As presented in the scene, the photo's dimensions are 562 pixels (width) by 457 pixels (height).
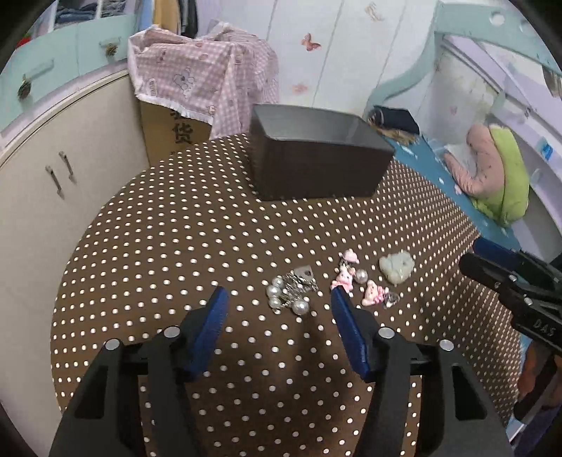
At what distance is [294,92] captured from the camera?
1260 millimetres

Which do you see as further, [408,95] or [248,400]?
[408,95]

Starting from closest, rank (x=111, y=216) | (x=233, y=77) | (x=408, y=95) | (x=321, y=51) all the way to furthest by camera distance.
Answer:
(x=111, y=216)
(x=233, y=77)
(x=321, y=51)
(x=408, y=95)

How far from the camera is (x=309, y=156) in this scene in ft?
0.587

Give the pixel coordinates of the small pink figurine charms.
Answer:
(345,279)

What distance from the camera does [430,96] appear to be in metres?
1.095

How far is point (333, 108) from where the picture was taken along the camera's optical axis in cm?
133.1

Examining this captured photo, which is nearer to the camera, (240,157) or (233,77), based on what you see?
(240,157)

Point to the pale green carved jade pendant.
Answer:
(396, 267)

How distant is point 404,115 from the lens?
1.112 metres

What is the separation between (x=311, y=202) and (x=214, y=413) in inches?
8.01

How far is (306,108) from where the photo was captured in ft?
0.749

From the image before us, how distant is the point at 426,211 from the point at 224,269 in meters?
0.270

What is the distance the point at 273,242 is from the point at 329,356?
0.331 feet

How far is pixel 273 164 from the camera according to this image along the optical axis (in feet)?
0.584

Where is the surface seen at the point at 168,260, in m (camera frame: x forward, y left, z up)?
(0.154, 0.089, -0.019)

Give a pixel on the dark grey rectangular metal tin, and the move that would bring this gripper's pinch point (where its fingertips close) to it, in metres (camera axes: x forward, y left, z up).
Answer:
[316,169], offset (0.063, -0.032, 0.096)

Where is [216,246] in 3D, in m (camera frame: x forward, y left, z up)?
(0.170, 0.053, -0.009)

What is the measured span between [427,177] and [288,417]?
4.086 ft

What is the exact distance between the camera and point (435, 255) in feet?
0.679
